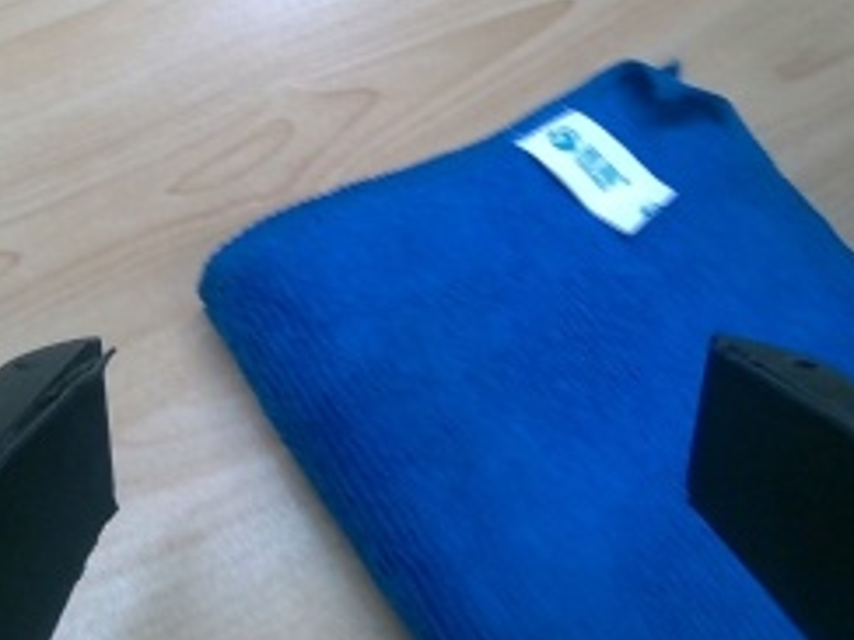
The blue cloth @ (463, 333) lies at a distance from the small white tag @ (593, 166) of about 2 inches.
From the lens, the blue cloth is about 7 inches away.
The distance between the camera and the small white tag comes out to 7 inches.
